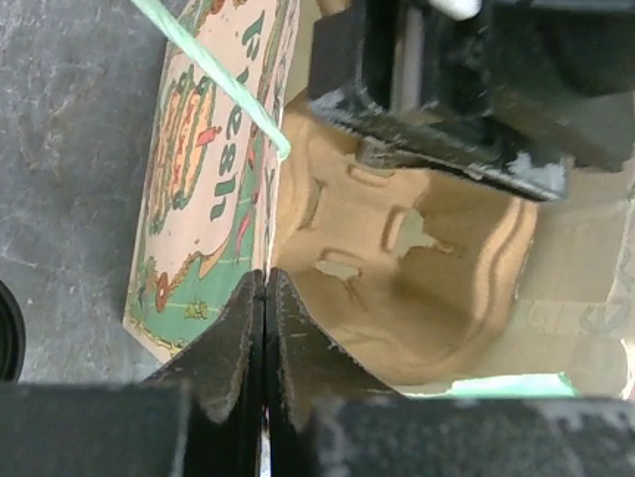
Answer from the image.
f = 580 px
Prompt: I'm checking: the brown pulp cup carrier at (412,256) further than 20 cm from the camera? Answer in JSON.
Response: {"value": true}

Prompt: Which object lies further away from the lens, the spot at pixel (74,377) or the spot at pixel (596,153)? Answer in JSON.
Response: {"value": "spot at pixel (74,377)"}

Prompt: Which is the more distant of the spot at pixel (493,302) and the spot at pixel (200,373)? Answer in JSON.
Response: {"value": "spot at pixel (493,302)"}

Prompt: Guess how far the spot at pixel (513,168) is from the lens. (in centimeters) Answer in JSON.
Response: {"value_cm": 15.4}

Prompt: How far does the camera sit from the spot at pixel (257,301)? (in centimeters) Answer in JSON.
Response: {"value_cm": 12.1}

